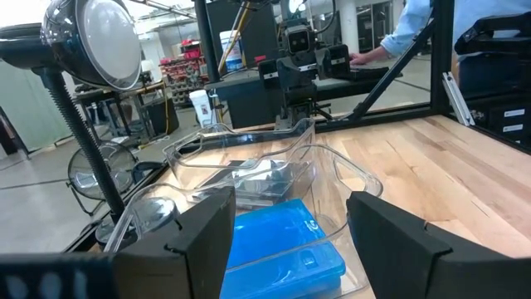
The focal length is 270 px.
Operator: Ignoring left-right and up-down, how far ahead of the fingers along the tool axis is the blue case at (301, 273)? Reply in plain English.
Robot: Measured along the approach axis, the fingertips are short of the blue case by 4.0 in.
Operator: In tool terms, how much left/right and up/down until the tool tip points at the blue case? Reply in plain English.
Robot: The alignment correction needed for the blue case in the gripper frame is 0.8 in to the right and 5.4 in down.
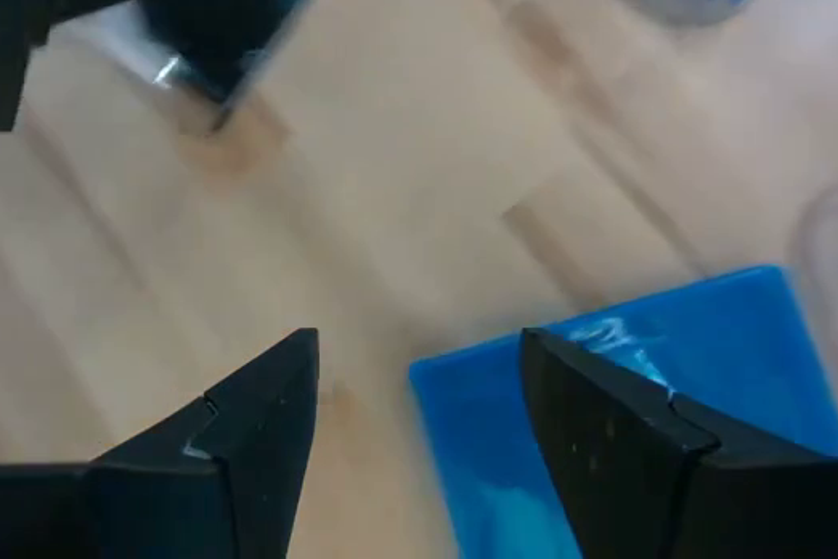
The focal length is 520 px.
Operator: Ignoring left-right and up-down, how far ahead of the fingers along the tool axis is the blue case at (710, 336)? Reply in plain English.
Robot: Measured along the approach axis, the fingertips are short of the blue case at (710, 336) by 2.7 in.
